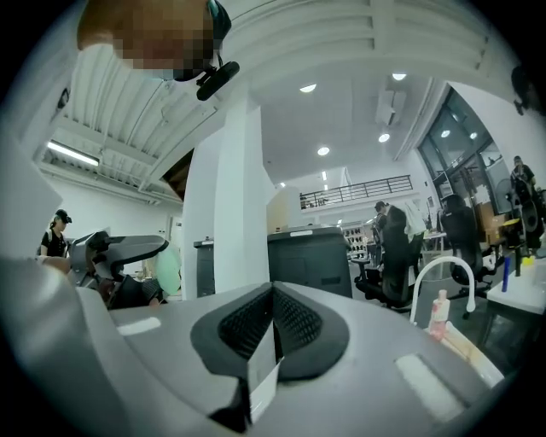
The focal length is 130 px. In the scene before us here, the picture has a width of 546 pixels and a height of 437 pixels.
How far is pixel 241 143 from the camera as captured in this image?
2.353 ft

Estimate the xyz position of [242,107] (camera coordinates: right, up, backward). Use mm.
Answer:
(-243, 873, -825)

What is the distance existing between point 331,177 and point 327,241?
6.121 m

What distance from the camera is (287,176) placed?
6.343 meters

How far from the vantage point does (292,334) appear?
0.250ft

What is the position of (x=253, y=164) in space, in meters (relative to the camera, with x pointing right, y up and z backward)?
(-0.124, 0.335, -0.779)

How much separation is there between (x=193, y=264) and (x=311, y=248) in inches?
47.23

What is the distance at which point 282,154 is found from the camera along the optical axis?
5.275 metres

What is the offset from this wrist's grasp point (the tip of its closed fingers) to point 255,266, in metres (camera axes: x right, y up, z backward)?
(-0.083, -0.197, -0.514)

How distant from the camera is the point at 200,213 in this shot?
4.529 feet

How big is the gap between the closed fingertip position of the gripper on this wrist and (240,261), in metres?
0.500

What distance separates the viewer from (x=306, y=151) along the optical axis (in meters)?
5.012

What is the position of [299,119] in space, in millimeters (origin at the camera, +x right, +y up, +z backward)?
(868, 3187, -3595)

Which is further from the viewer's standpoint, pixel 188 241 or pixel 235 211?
pixel 188 241

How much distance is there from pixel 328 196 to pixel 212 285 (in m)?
6.119

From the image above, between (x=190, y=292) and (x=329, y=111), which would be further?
(x=329, y=111)

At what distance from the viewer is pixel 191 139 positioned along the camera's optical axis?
1.370 metres

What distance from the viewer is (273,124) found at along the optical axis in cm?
376.6

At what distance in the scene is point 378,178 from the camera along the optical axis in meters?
4.841

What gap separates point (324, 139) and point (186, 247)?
5.454m

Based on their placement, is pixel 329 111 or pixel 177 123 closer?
pixel 177 123

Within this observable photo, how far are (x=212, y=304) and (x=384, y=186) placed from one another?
6.905 m

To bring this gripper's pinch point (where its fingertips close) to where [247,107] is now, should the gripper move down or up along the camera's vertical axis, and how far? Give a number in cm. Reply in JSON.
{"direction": "up", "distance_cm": 91.6}

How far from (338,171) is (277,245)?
249.48 inches

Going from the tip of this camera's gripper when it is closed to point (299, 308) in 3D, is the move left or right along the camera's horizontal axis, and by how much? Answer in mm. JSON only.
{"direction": "right", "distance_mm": 24}

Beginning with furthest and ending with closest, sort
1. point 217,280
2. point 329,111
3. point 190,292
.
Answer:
point 329,111, point 190,292, point 217,280

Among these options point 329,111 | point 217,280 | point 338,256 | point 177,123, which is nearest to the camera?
point 217,280
